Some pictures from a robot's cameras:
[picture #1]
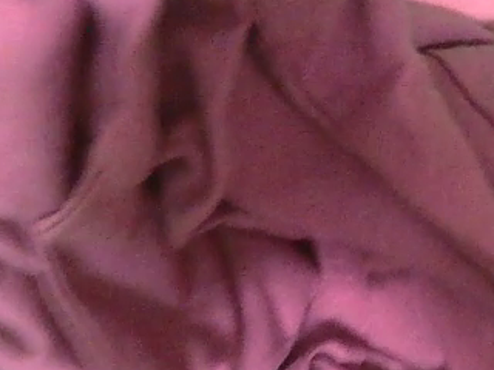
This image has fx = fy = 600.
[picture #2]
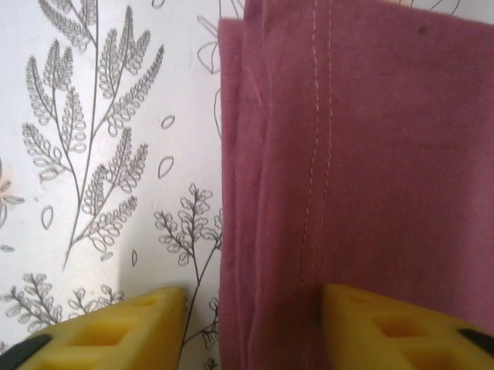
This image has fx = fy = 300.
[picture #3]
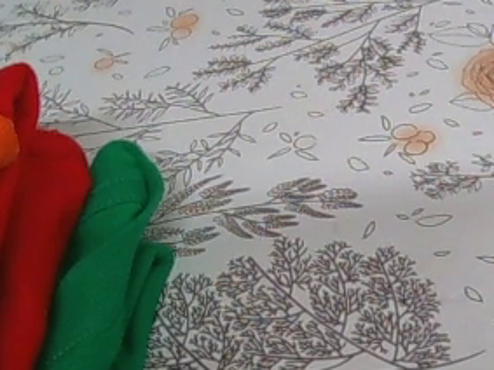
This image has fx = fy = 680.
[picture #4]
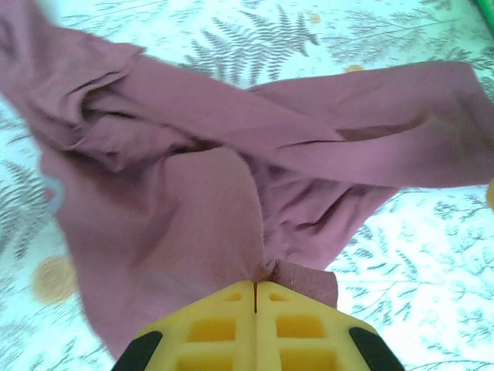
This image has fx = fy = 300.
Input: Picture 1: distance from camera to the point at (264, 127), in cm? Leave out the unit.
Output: 12.8
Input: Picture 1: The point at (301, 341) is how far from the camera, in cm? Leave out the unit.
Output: 14.9
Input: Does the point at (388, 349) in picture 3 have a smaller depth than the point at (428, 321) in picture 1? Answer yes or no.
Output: No
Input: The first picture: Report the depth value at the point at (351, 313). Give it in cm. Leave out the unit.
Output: 14.8
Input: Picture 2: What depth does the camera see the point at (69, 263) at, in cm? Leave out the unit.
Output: 8.8
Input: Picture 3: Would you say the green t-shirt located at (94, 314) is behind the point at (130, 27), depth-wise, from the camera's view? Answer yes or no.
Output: No
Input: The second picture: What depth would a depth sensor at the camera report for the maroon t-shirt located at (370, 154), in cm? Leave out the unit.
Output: 9.4
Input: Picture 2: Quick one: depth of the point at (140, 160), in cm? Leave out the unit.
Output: 8.8
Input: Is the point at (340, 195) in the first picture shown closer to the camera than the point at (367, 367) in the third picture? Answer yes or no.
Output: Yes
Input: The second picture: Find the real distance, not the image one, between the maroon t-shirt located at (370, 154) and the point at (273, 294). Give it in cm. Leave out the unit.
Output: 5.2
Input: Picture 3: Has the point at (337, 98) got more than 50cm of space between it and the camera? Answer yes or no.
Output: No
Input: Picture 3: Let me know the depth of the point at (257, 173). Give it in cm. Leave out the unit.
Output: 25.0
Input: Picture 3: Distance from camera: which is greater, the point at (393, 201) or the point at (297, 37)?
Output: point at (297, 37)
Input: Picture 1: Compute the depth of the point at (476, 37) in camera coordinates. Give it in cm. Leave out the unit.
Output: 13.7
